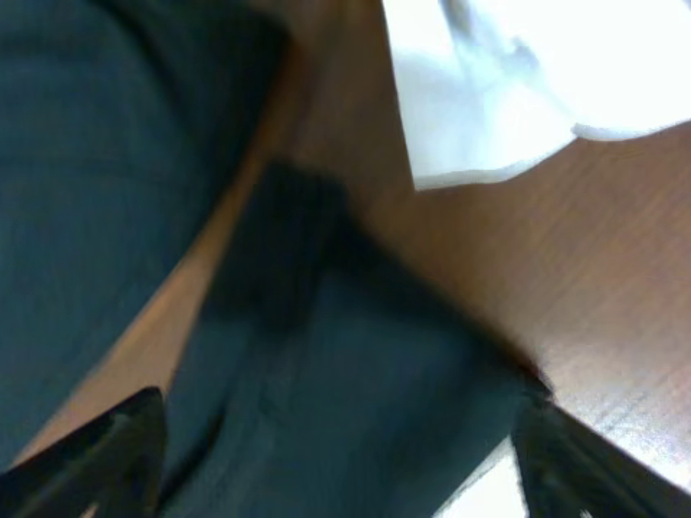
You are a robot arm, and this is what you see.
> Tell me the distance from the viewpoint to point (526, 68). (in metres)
0.102 metres
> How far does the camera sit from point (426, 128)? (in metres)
0.114 metres
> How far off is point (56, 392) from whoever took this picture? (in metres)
0.180 metres
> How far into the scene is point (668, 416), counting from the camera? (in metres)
0.128 metres
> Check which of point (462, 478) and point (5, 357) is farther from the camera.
point (5, 357)
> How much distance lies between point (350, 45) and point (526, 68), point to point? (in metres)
0.061 metres
